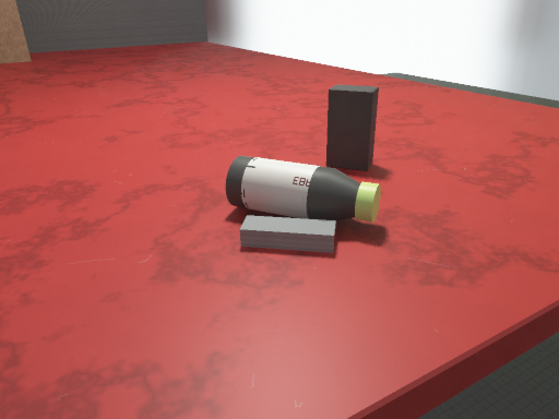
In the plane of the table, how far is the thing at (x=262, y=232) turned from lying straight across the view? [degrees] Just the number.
9
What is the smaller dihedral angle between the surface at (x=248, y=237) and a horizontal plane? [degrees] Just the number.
90
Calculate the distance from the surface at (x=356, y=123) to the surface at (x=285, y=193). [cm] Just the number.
14.5
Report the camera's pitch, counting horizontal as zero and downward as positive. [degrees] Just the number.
26
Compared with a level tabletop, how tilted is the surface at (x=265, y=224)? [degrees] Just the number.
0
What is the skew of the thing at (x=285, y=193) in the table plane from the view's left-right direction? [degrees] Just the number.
24
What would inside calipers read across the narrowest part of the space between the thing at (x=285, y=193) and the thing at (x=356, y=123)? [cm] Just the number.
9.8
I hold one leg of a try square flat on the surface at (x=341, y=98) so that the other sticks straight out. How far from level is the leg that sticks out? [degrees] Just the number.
0
